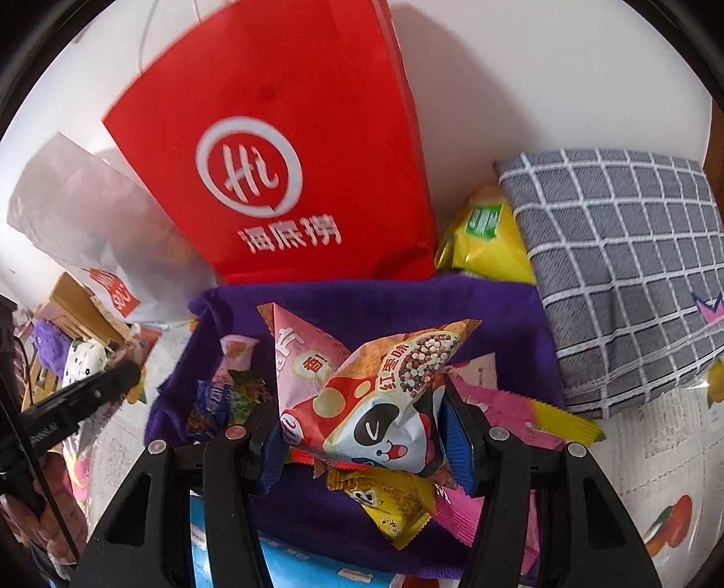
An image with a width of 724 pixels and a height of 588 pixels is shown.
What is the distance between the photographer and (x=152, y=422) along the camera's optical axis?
19.9 centimetres

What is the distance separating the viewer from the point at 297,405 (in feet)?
0.274

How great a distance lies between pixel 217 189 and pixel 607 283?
31.1 centimetres

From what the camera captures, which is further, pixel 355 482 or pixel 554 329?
pixel 554 329

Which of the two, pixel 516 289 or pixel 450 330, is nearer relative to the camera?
pixel 450 330

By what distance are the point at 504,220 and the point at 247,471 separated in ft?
0.801

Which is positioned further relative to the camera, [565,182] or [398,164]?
[565,182]

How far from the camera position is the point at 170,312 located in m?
0.286

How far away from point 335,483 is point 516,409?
0.102 meters

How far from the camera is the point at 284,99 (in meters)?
0.120

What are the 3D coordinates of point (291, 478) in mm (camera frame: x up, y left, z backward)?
(-131, 59, -181)

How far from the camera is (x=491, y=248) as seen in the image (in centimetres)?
20.9

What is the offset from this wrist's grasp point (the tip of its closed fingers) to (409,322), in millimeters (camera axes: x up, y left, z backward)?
(24, -34, -102)

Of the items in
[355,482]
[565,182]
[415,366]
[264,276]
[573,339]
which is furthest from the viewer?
[264,276]

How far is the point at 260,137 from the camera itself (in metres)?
0.140

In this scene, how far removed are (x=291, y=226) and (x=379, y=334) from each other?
115mm

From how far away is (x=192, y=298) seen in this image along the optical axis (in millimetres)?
287

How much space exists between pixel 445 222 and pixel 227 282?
252mm

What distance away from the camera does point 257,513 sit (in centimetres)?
15.1

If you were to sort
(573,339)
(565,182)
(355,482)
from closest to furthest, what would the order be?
(355,482), (573,339), (565,182)

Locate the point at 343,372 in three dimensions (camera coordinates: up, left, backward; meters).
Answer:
(-0.021, 0.008, -0.088)

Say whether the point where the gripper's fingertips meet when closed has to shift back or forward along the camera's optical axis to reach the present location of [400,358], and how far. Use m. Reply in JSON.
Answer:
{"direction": "back", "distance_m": 0.047}

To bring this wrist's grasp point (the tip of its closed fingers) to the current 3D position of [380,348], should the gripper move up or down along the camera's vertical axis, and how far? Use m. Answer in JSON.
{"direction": "up", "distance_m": 0.023}

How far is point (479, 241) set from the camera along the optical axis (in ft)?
0.702

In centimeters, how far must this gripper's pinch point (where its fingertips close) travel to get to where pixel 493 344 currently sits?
11.0

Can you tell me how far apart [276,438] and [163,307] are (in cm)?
29.7

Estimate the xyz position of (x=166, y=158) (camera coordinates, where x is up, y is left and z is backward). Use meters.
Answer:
(0.115, 0.154, -0.148)
